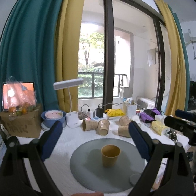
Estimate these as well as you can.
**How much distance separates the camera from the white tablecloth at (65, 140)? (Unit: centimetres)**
43 cm

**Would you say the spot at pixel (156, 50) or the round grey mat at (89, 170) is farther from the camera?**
the spot at pixel (156, 50)

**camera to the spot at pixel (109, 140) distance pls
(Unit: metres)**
0.46 m

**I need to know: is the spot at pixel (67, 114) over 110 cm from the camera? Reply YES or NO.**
NO

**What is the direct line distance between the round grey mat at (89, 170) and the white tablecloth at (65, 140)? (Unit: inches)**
9 in

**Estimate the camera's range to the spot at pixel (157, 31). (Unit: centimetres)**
85 cm

